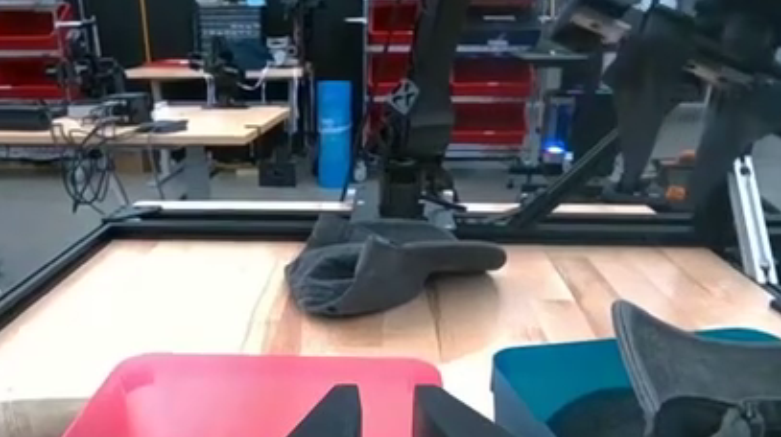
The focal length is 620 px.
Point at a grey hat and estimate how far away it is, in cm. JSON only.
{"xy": [367, 263], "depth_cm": 56.3}
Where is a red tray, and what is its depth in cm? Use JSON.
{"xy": [187, 416], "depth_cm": 37.5}
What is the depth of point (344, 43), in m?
4.581
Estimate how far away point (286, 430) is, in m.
0.373
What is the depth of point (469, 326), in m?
0.561
